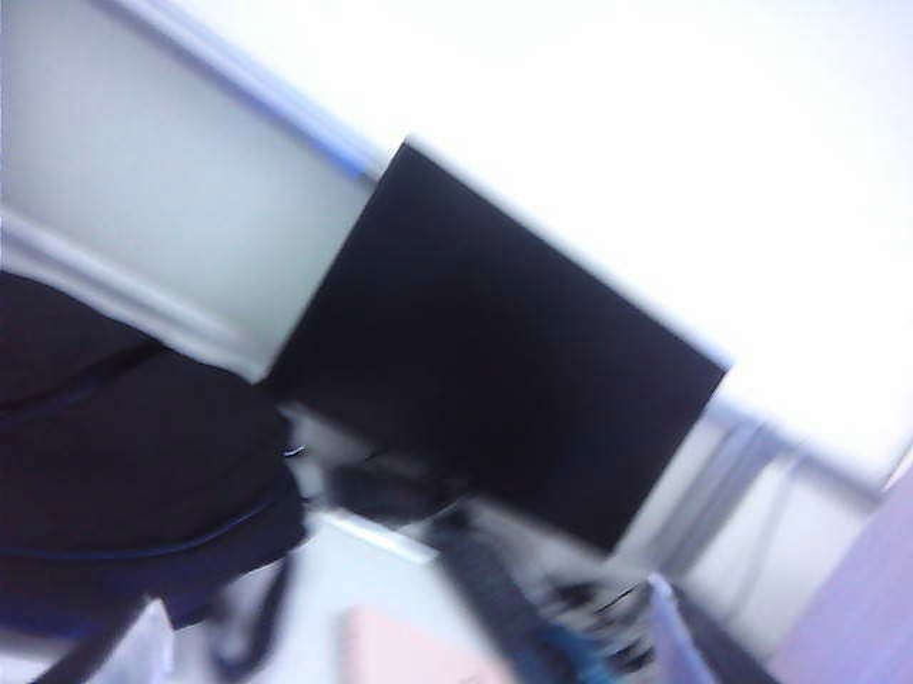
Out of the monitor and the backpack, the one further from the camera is the monitor.
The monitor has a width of 30.8cm.
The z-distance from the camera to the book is 53.1cm.
